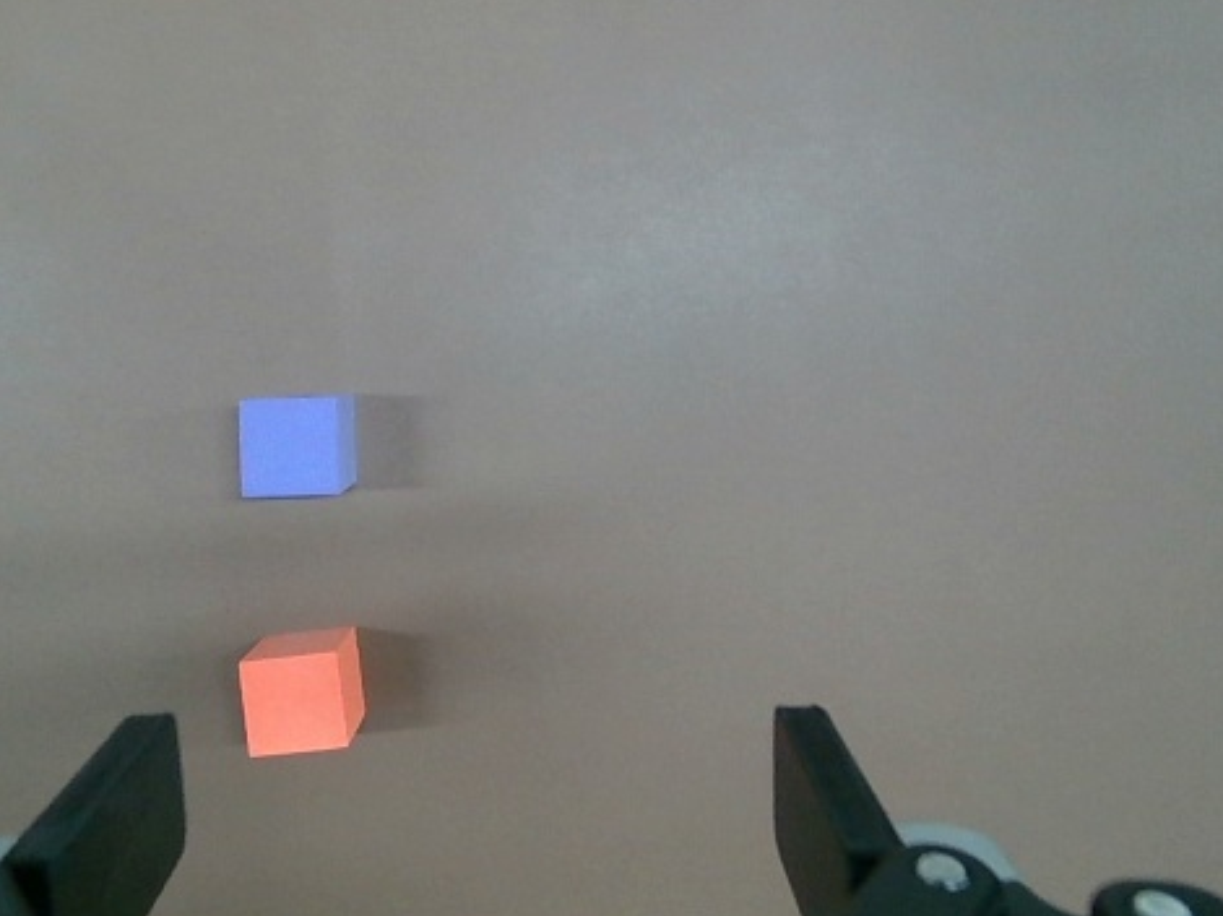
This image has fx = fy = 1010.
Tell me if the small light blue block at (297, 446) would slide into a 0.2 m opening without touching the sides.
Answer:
yes
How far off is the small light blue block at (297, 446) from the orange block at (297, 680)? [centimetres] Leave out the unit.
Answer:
14.5
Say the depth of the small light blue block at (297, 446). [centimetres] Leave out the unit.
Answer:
61.3
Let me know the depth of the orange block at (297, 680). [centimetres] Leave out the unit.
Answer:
61.8
